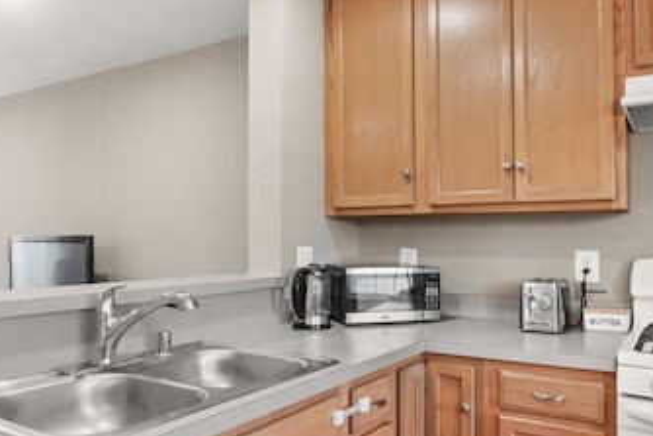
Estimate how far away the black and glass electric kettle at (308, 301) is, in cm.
218.6
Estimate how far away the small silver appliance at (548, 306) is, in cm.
212.9
